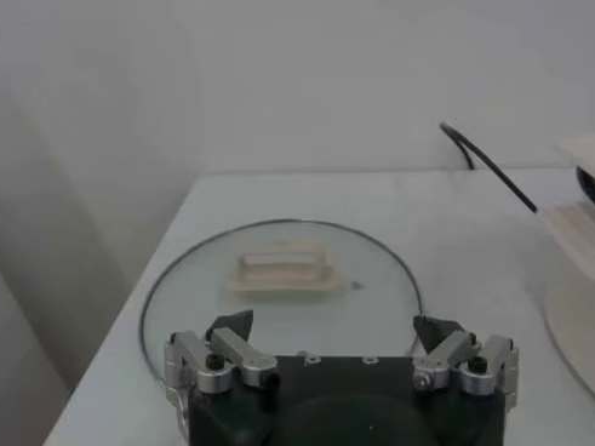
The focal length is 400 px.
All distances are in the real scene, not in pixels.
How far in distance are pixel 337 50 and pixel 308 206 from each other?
21.8 centimetres

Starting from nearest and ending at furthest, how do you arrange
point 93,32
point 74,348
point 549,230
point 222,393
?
point 222,393, point 549,230, point 93,32, point 74,348

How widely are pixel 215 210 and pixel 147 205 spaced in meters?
0.188

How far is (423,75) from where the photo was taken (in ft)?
1.839

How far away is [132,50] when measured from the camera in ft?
1.816

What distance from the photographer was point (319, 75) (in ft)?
1.855

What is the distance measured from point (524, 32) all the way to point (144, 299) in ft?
1.913

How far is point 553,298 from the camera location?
35.1 centimetres

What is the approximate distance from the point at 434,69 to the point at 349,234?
0.894ft

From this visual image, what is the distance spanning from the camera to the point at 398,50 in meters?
0.543

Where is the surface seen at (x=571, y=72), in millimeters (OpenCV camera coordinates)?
(393, -216, 551)

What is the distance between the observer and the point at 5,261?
29.79 inches

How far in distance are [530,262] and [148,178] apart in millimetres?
564

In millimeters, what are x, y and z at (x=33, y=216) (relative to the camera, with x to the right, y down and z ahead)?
(-454, -11, 699)

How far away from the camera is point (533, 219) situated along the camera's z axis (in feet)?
1.678

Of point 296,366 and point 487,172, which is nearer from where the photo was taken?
point 296,366

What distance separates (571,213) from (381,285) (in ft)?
0.618

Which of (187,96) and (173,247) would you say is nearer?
(173,247)

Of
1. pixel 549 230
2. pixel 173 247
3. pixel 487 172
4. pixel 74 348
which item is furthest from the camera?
pixel 74 348

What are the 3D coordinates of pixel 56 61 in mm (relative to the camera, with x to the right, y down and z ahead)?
(-334, -224, 563)

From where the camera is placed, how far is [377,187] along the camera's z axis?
0.594 m

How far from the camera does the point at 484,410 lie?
131 mm

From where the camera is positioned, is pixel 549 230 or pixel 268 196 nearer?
pixel 549 230
